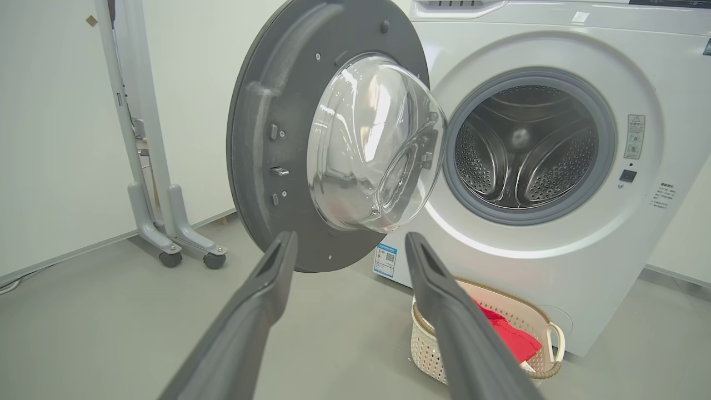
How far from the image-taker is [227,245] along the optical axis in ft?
2.56
